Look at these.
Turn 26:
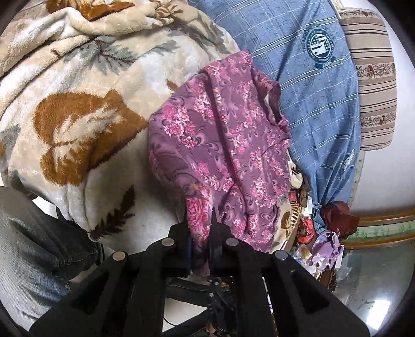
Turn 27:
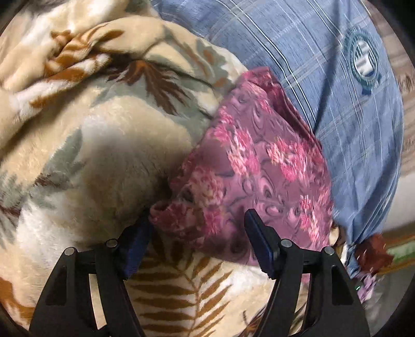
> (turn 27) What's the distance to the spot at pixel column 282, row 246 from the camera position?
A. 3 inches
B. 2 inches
A. 3 inches
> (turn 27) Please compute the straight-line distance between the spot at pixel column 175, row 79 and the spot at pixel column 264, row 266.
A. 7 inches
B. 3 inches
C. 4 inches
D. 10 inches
A. 7 inches
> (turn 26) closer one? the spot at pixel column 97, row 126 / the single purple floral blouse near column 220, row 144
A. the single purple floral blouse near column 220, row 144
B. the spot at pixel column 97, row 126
B. the spot at pixel column 97, row 126
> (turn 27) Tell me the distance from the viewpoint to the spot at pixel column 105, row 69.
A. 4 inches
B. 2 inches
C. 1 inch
A. 4 inches
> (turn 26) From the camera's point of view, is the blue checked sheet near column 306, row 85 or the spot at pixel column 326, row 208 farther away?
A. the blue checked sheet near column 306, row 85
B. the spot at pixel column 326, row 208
B. the spot at pixel column 326, row 208
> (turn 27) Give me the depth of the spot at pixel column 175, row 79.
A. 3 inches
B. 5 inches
B. 5 inches
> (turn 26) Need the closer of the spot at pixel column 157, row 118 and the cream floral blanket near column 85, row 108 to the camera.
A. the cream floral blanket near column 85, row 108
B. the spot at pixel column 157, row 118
A. the cream floral blanket near column 85, row 108
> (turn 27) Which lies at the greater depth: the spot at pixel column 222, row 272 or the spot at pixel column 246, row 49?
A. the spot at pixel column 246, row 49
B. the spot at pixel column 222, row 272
A. the spot at pixel column 246, row 49
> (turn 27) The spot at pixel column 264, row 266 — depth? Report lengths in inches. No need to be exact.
3 inches
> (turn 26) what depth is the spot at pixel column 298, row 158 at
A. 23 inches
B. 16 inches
A. 23 inches
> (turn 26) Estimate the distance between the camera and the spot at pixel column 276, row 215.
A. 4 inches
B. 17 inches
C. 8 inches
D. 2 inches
B. 17 inches
